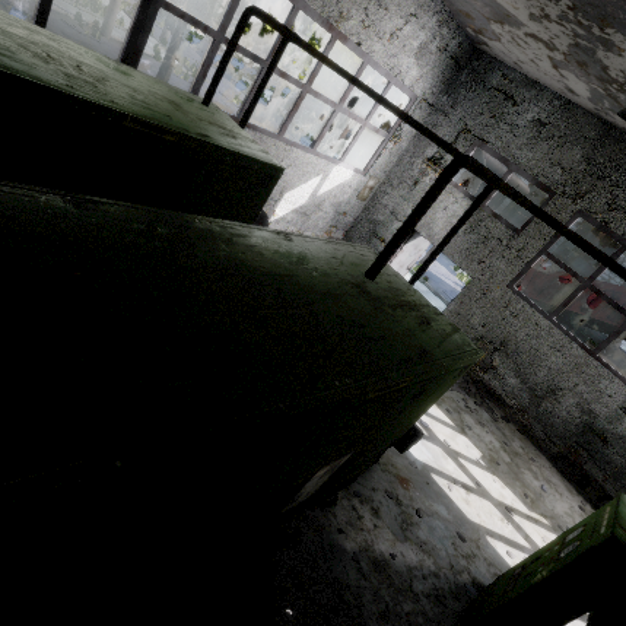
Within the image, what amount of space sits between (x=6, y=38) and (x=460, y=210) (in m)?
11.5

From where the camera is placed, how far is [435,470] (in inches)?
346

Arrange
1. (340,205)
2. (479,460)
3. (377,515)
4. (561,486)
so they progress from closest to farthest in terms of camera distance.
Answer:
(377,515) < (479,460) < (561,486) < (340,205)

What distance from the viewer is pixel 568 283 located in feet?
66.4

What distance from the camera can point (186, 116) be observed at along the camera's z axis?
628cm

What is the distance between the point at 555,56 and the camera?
967 cm

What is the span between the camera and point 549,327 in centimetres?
1237

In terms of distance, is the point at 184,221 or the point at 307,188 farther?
the point at 307,188

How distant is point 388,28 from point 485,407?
31.1ft

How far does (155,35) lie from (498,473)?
33.2m

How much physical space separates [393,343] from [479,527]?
18.8ft

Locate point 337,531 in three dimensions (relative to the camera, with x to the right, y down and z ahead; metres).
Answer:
(0.31, 2.96, 6.20)

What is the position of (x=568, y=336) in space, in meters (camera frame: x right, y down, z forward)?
(6.40, 0.63, 12.16)

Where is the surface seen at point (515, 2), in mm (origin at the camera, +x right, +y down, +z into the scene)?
(3428, -5285, 8374)

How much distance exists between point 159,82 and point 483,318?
10122 mm

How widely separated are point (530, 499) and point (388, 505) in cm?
452

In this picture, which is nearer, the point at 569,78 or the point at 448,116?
the point at 569,78

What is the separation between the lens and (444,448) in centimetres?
963

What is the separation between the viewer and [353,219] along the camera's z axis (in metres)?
15.5

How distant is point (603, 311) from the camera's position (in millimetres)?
18489

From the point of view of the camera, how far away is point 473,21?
1115cm

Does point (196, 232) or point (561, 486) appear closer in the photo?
point (196, 232)

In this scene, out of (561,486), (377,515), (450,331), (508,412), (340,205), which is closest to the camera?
(450,331)
